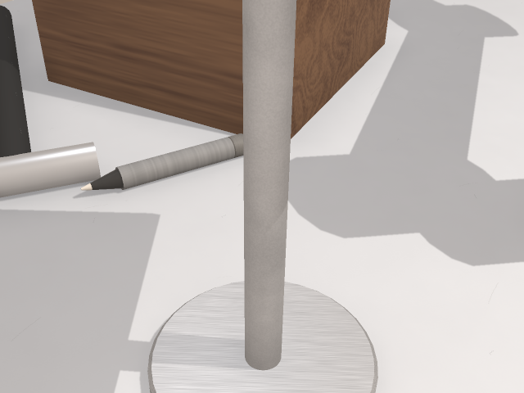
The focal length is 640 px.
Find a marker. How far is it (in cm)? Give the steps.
Position in the image: (169, 164)
Edges: (160, 156), (166, 177)
Span in the image = √((166 − 160)² + (177 − 156)²) = 22 px
Actual span ≈ 1.6 cm
Distance = focal length × actual span ÷ span in the image = 640 × 1.6 ÷ 22 = 46.5 cm
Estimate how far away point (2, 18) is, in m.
0.64
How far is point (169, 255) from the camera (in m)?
0.39
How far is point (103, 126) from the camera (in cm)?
51.5
